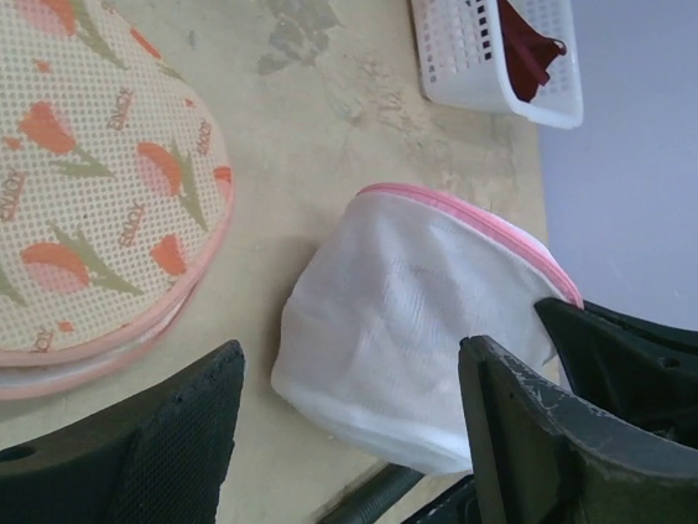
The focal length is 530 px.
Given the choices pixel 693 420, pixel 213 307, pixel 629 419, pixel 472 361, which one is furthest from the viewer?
pixel 213 307

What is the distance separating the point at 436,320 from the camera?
300mm

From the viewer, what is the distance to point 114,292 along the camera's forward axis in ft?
0.835

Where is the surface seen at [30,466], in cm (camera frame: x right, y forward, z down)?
(-3.8, 6.7, 2.5)

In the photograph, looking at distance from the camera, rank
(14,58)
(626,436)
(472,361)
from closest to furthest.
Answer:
(626,436) → (472,361) → (14,58)

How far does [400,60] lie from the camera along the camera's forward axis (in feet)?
1.705

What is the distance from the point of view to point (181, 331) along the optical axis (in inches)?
12.30

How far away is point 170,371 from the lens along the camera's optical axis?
30.6 centimetres

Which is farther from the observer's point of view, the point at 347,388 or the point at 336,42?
the point at 336,42

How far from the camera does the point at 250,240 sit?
0.358 m

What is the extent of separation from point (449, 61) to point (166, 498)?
48.7cm

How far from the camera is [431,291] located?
300 mm

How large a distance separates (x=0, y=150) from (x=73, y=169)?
29mm

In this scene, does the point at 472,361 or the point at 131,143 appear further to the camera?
the point at 131,143

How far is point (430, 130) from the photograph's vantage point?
0.553 meters

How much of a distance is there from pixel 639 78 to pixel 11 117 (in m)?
0.798

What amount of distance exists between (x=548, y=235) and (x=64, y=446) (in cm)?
82.7

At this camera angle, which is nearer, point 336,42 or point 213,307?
point 213,307

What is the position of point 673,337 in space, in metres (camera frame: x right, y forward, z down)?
(0.177, 0.276, 0.041)

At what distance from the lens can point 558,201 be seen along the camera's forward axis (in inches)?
32.41

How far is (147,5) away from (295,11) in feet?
0.425

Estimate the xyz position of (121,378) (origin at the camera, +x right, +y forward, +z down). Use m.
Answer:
(-0.117, 0.284, 0.060)

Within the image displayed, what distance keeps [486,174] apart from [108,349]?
0.518 metres
